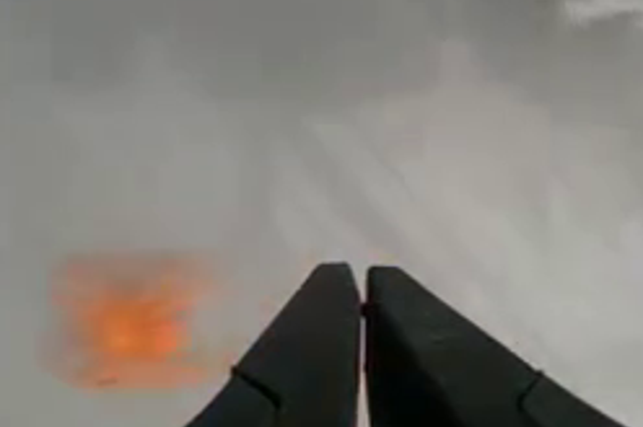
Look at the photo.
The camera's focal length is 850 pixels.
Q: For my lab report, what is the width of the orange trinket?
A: It measures about 1.0in.
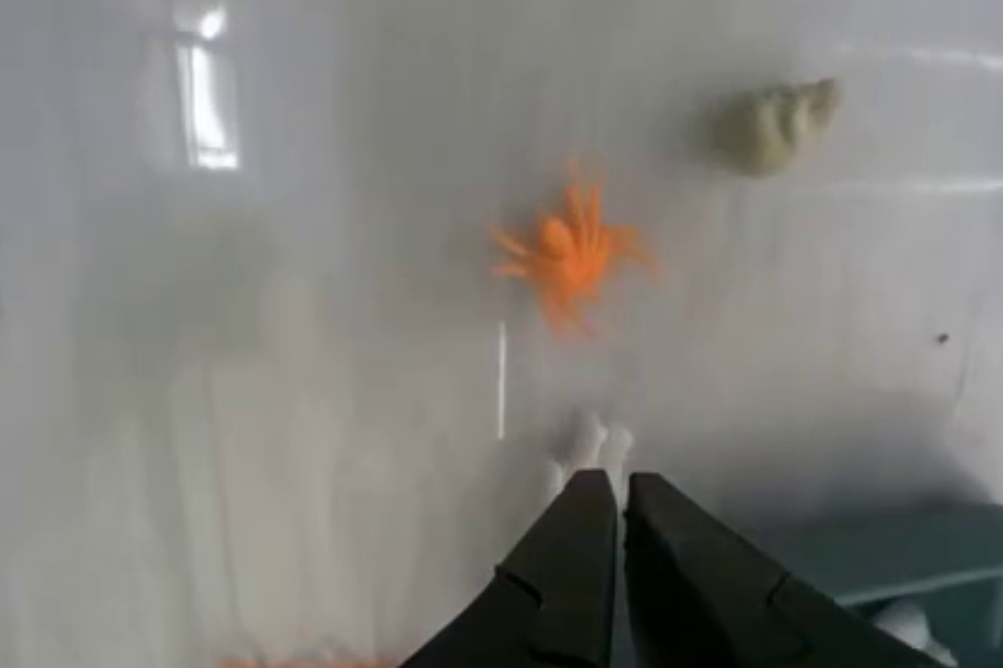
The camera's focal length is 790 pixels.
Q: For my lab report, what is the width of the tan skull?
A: It measures about 0.6in.
